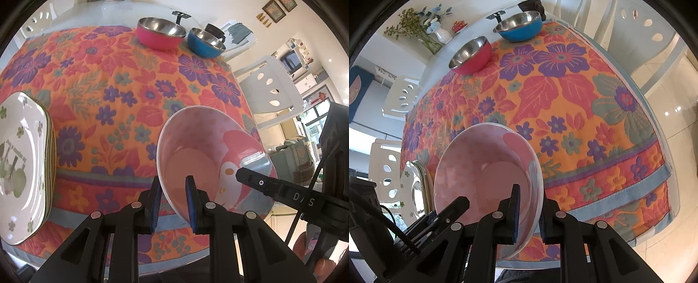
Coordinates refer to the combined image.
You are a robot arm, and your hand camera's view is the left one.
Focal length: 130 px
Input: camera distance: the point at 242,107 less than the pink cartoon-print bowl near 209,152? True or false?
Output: false
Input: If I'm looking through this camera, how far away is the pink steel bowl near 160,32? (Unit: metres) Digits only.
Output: 0.199
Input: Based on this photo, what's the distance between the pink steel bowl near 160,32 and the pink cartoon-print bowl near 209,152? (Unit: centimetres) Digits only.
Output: 25.1
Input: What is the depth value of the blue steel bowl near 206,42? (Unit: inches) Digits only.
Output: 10.5
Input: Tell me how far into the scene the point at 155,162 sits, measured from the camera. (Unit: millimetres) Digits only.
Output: 178
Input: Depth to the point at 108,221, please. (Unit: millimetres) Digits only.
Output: 66
